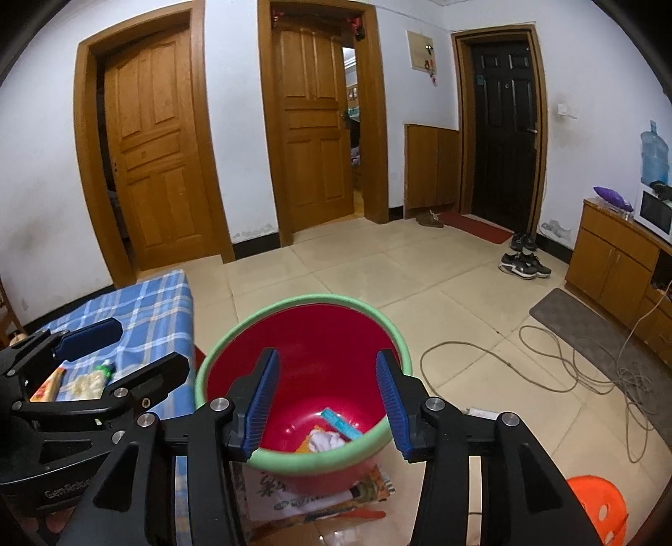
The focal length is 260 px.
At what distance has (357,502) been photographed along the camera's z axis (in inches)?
12.27

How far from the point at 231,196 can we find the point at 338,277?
0.895 metres

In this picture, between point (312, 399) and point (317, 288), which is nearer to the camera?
point (312, 399)

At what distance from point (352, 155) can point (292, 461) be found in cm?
251.8

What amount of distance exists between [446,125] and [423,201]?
834 millimetres

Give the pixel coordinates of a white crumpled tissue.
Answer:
(326, 441)

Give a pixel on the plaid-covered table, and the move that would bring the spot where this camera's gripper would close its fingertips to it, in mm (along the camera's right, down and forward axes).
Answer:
(156, 303), offset (-294, -9, 235)

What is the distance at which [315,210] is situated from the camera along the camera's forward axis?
219.4 cm

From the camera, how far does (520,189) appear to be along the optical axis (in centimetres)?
175.3

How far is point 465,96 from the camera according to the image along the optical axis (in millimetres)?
1739

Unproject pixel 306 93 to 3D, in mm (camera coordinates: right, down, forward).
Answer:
(-192, -1546, 1652)

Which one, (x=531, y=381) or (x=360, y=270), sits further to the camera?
(x=360, y=270)

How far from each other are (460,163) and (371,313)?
2578mm

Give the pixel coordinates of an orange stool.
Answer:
(597, 508)

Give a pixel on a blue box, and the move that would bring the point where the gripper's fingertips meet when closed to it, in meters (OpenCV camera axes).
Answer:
[341, 423], offset (0.018, 0.193, 0.264)

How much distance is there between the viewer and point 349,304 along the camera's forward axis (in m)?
0.345

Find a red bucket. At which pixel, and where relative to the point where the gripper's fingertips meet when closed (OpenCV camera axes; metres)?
[319, 336], offset (-0.017, 0.037, 0.251)

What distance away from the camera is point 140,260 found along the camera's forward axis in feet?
5.708

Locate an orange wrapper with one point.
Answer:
[48, 387]

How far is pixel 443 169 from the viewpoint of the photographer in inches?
84.77

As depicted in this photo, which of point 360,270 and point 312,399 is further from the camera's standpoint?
point 360,270

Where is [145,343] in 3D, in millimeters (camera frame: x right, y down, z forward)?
(-252, 77, 282)

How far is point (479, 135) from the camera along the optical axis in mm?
1955
